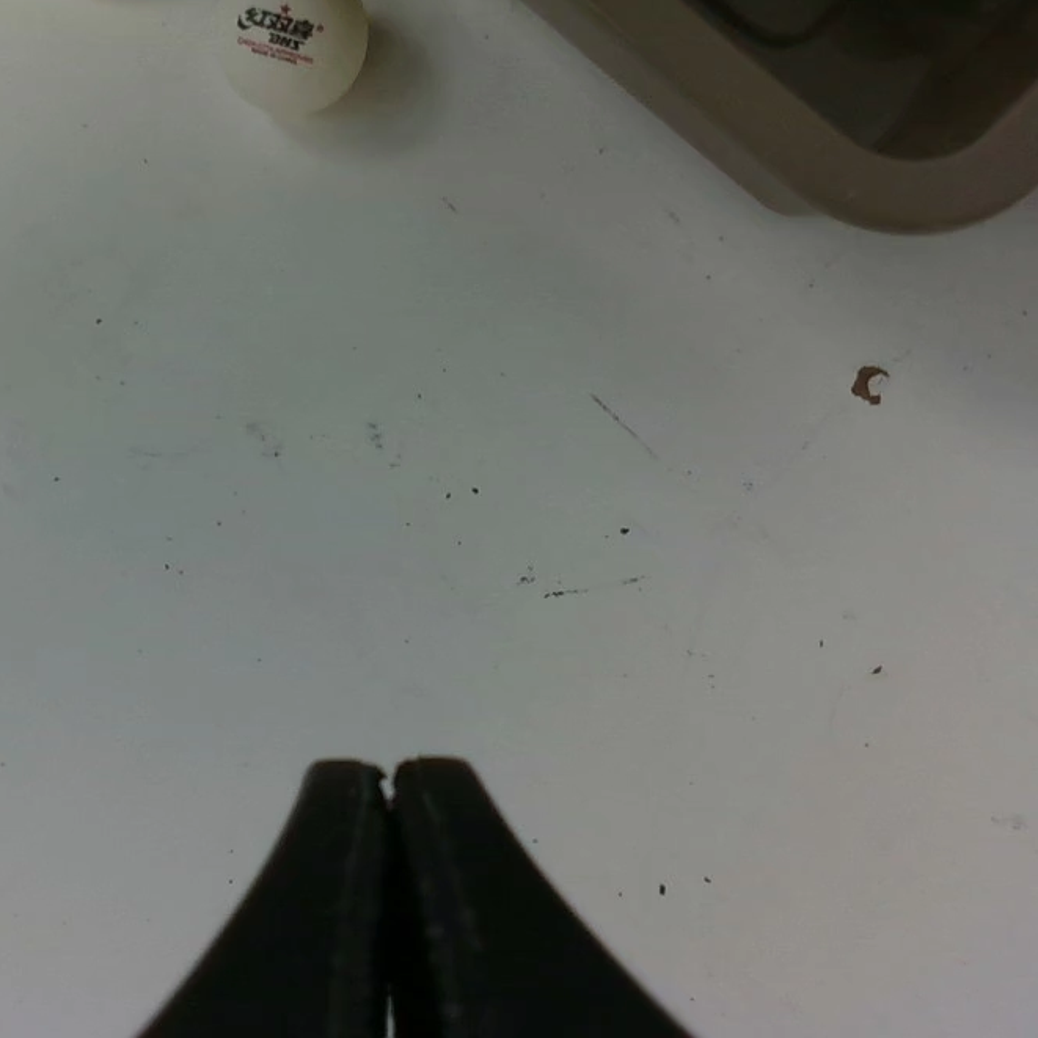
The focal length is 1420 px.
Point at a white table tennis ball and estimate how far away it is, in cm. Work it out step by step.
Position in the image: (288, 30)
Edge pixels: (220, 55), (363, 8)
Size in the image = √((363 - 220)² + (55 - 8)²) = 151 px
True size ≈ 3.8 cm
Distance from the camera = focal length × true size / size in the image = 1420 × 3.8 / 151 = 35.7 cm
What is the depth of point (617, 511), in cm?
36.5
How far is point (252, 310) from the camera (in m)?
0.378
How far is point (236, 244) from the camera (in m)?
0.381
